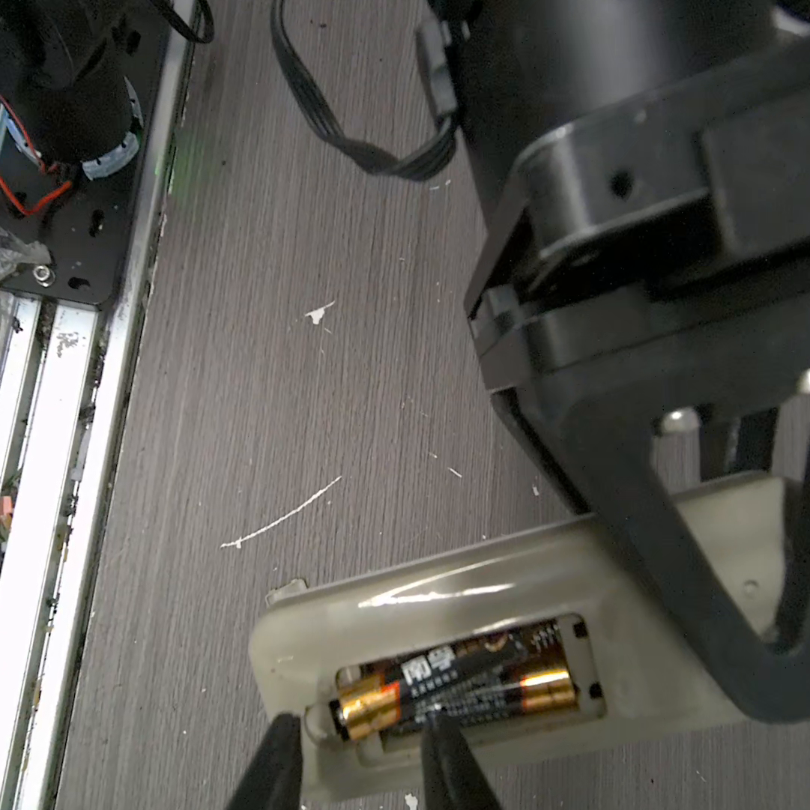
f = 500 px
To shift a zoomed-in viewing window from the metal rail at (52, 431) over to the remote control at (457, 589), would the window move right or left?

right

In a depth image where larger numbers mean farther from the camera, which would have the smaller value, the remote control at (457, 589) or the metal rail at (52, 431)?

the remote control

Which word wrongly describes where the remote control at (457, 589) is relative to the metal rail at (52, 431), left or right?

left

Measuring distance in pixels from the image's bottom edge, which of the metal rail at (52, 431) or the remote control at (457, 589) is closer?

the remote control

